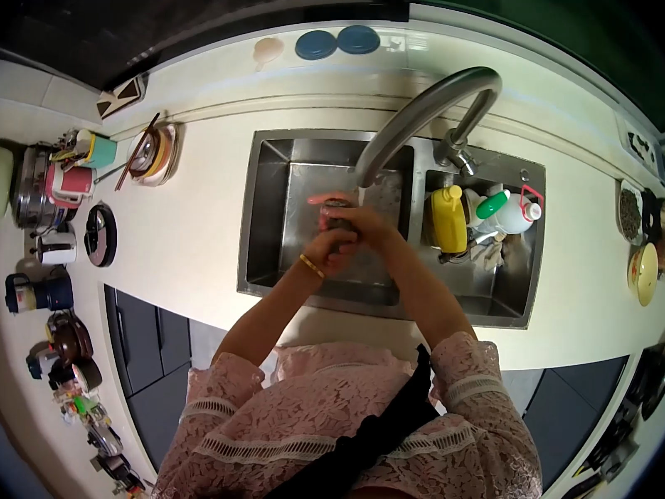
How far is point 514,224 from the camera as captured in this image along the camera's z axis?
1.607 feet

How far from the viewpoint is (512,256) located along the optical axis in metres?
0.665

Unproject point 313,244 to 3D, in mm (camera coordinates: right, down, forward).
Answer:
(-31, -8, 422)

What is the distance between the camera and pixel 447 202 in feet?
1.700

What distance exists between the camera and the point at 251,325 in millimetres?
366

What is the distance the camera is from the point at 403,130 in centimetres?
18.3

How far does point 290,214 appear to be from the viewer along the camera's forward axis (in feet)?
2.653

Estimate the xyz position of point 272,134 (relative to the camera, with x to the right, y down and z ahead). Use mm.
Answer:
(-149, -288, 585)

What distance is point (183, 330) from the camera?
4.764ft

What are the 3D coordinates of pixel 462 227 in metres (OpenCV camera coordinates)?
(0.287, -0.048, 0.511)

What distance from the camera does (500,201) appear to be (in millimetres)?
462

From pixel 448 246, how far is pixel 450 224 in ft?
0.160

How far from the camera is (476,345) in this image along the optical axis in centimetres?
27.2
